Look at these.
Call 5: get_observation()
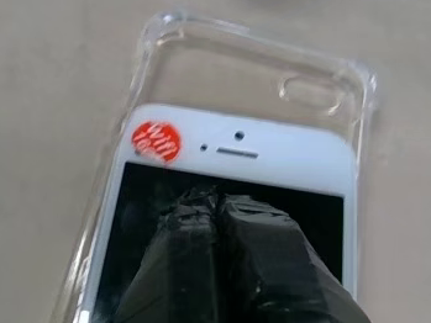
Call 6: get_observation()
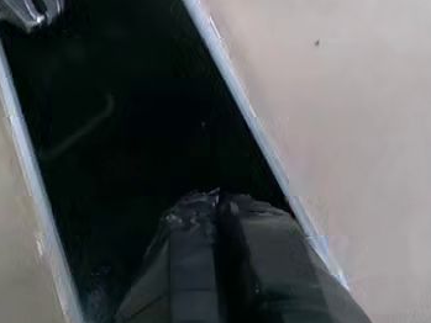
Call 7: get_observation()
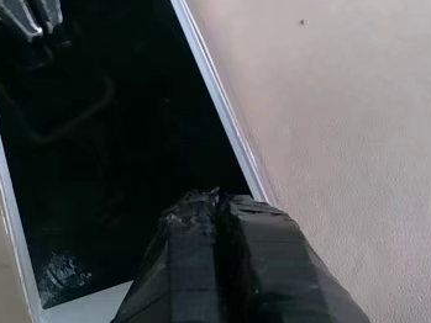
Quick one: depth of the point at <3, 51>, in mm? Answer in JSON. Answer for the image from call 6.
{"result_mm": 126}
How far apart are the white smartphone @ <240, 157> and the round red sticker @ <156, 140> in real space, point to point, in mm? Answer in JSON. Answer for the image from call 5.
{"result_mm": 21}
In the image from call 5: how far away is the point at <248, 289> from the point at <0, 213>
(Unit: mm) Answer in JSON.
{"result_mm": 74}
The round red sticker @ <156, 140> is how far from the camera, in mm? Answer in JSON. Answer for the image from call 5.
{"result_mm": 122}
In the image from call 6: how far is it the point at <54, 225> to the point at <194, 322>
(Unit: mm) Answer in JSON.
{"result_mm": 63}
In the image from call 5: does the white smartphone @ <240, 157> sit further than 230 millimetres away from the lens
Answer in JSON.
{"result": false}
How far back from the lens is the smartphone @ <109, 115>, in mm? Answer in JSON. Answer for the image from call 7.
{"result_mm": 121}
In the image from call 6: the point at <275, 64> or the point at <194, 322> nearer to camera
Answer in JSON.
{"result": "point at <194, 322>"}
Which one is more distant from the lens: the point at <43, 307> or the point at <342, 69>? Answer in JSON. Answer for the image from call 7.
{"result": "point at <342, 69>"}
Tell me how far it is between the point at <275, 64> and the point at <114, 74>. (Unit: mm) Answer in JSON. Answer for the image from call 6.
{"result_mm": 44}
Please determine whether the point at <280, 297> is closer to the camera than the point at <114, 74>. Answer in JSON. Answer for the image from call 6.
{"result": true}
